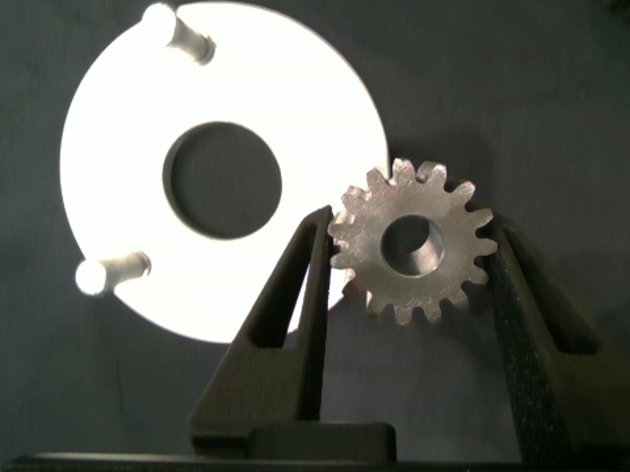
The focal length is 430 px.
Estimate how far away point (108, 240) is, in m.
0.18
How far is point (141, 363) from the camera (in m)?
0.19
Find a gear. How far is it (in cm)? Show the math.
Location: (403, 274)
Edges: (366, 179), (466, 304)
Span in pixels = √((466 − 366)² + (304 − 179)²) = 160 px
Physical span ≈ 4.0 cm
Distance = focal length × physical span ÷ span in pixels = 430 × 4.0 ÷ 160 = 10.8 cm
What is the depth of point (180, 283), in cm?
18.0
